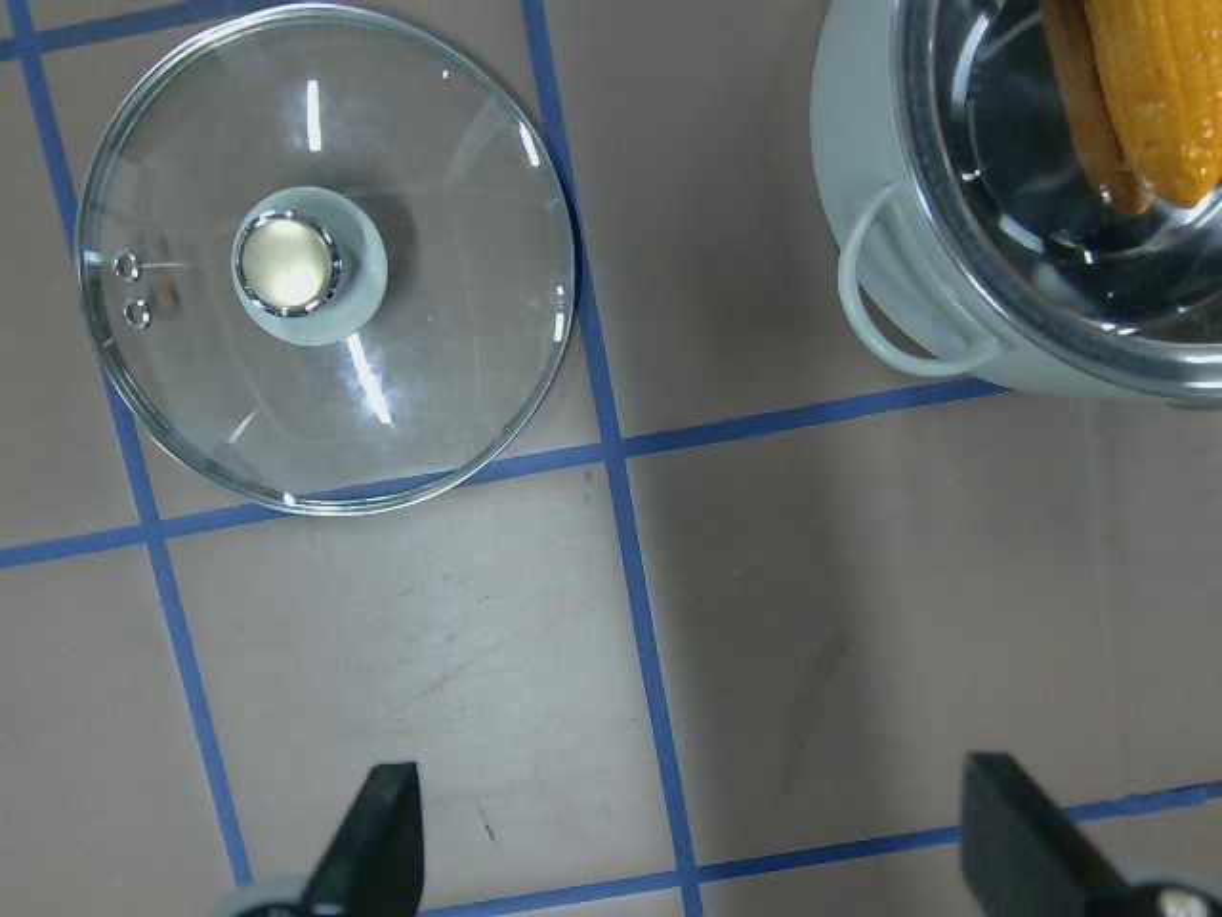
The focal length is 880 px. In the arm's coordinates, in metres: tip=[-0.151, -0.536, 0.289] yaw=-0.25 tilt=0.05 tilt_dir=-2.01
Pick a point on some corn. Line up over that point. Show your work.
Corn: at (1156, 46)
Going straight down, the gripper lands at: (645, 488)
Error right in the picture ≈ 0.195 m
Error up in the picture ≈ 0.187 m
Picture right, in the arm's axes = (cos(yaw), sin(yaw)) = (cos(-0.25), sin(-0.25)) = (0.969, -0.247)
Picture up, in the arm's axes = (-sin(yaw), cos(yaw)) = (0.247, 0.969)
Move = error right × picture right + error up × picture up = 0.195 × (0.969, -0.247) + 0.187 × (0.247, 0.969) = (0.235, 0.133) m
Target = tip + move = (-0.151, -0.536) + (0.235, 0.133) = (0.084, -0.403) m
Distance to move = √(0.235² + 0.133²) = 0.270 m
Lined up before moving (within 0.02 m)? 0.270 ≥ 0.02, so no
